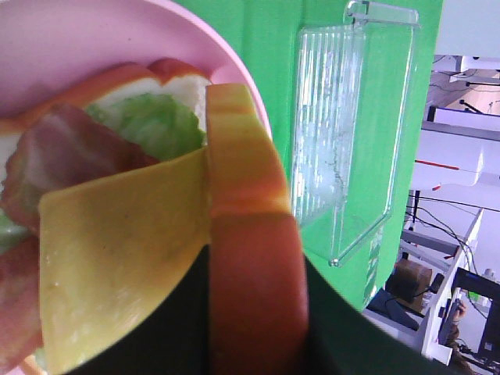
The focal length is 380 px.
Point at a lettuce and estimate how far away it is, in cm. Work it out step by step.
Position in the image: (153, 121)
Edge pixels: (134, 142), (164, 94)
Span in pixels = √((164 − 134)² + (142 − 94)²) = 57 px
Real span ≈ 2.4 cm
Distance = focal length × real span ÷ span in pixels = 380 × 2.4 ÷ 57 = 16.0 cm
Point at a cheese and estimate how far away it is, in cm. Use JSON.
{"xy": [123, 234], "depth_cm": 14.6}
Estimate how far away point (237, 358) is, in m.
0.072
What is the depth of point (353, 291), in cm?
53.6
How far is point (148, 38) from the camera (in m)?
0.165
